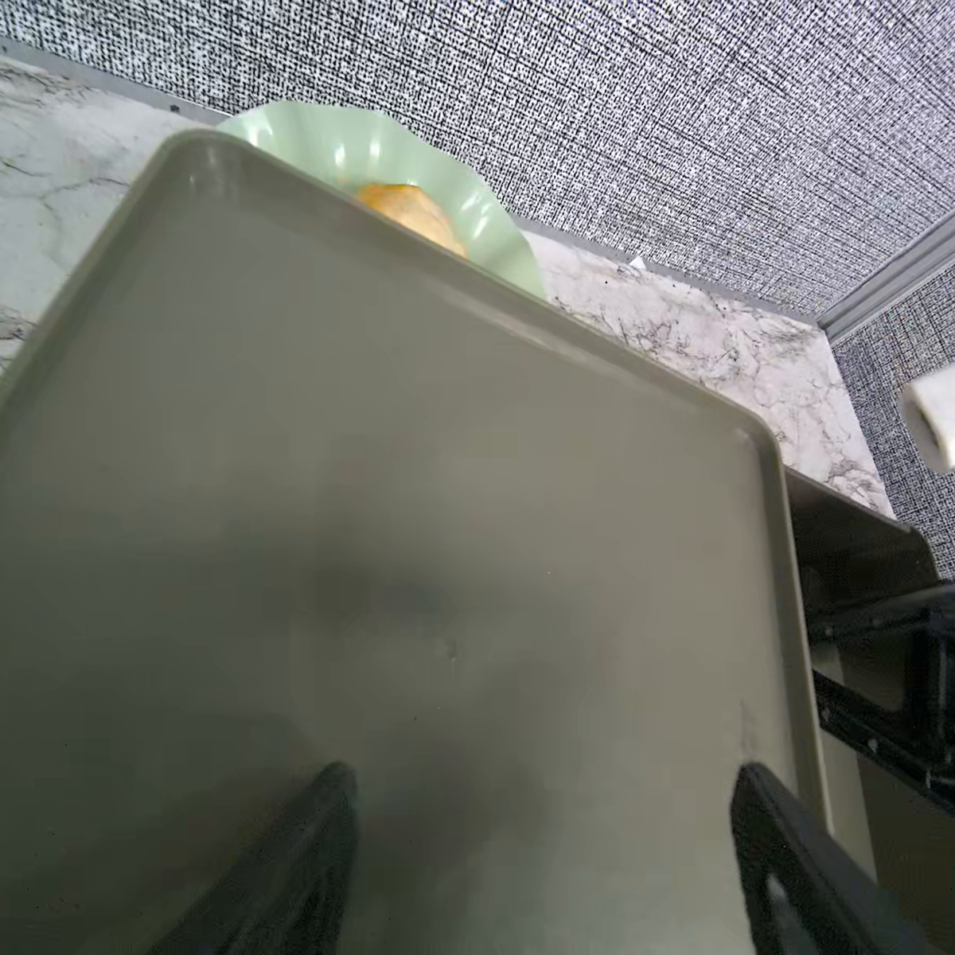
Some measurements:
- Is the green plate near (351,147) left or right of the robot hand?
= left
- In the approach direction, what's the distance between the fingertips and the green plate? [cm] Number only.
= 36.0
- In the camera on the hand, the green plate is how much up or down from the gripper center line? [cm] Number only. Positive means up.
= 11.6
